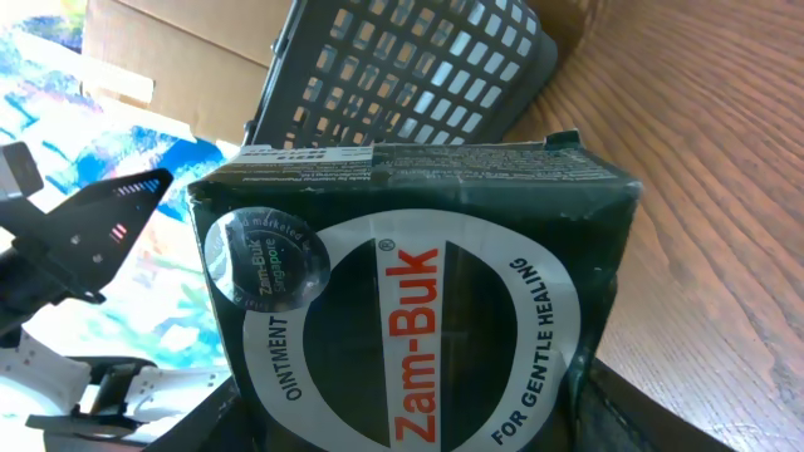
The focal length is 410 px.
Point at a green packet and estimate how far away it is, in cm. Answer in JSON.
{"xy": [411, 261], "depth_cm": 6.6}
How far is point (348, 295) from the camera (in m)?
0.069
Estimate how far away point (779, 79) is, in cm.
25.4
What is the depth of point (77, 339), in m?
1.300
